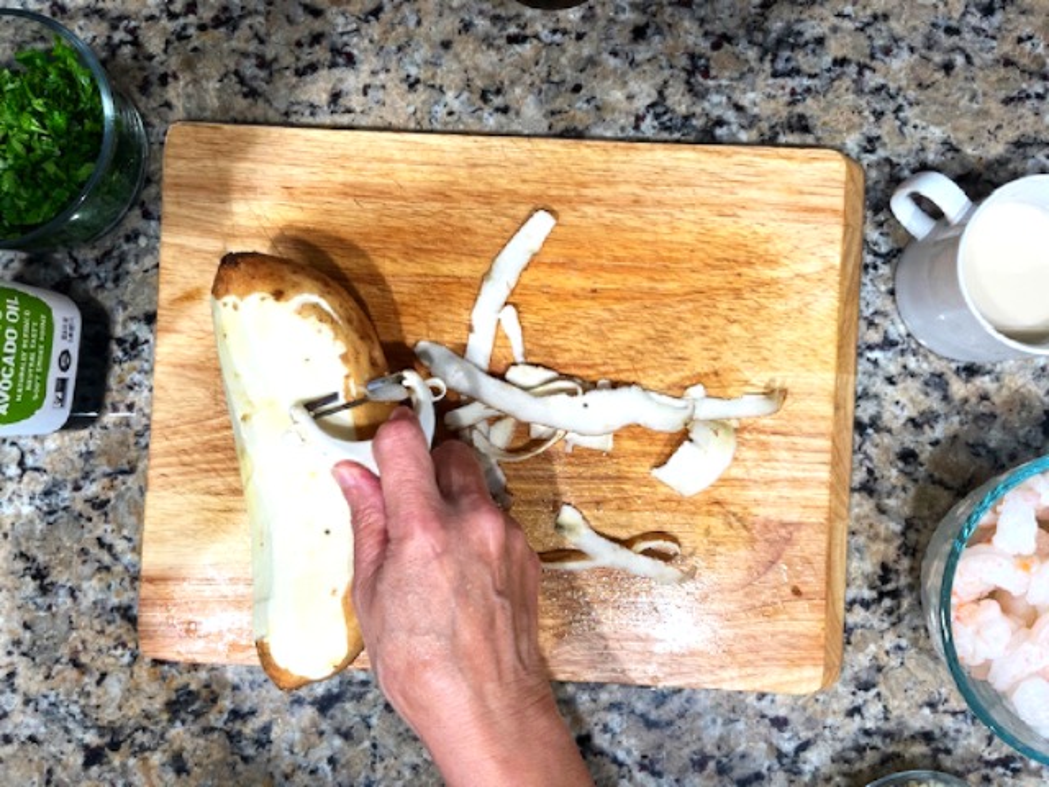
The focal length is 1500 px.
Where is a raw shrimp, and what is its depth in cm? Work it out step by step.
Pixel: (989, 573)
Endpoints: (954, 579), (1033, 566)
Apparent size = √((1033 − 954)² + (579 − 566)²) = 80 px
Real size ≈ 4.1 cm
Distance from the camera = focal length × real size / apparent size = 1500 × 4.1 / 80 = 76.9 cm
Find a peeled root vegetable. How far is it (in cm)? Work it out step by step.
Pixel: (281, 464)
Endpoints: (281, 261), (310, 681)
Apparent size = √((310 − 281)² + (681 − 261)²) = 421 px
Real size ≈ 21.7 cm
Distance from the camera = focal length × real size / apparent size = 1500 × 21.7 / 421 = 77.3 cm
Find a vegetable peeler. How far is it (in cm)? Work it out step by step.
Pixel: (371, 394)
Endpoints: (307, 410), (404, 384)
Apparent size = √((404 − 307)² + (410 − 384)²) = 100 px
Real size ≈ 5.2 cm
Distance from the camera = focal length × real size / apparent size = 1500 × 5.2 / 100 = 78.0 cm
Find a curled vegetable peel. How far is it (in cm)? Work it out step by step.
Pixel: (612, 550)
Endpoints: (554, 528), (687, 574)
Apparent size = √((687 − 554)² + (574 − 528)²) = 141 px
Real size ≈ 7.6 cm
Distance from the camera = focal length × real size / apparent size = 1500 × 7.6 / 141 = 80.9 cm
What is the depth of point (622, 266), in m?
0.82
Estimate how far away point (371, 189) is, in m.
0.83
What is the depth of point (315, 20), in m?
0.86
